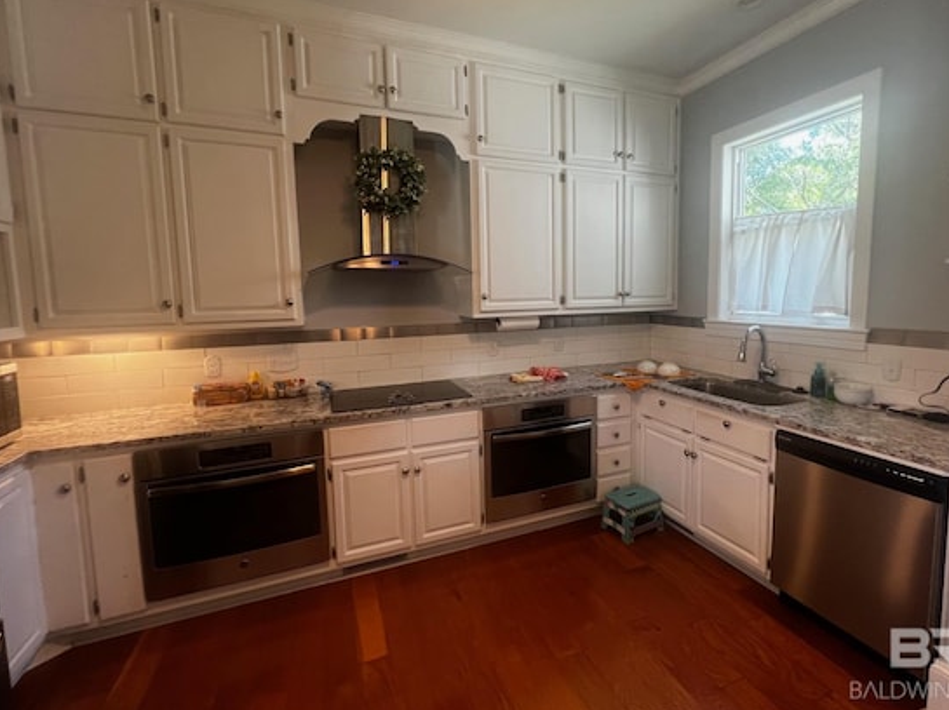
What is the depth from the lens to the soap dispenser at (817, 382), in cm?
238.1
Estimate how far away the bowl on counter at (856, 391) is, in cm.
220.1
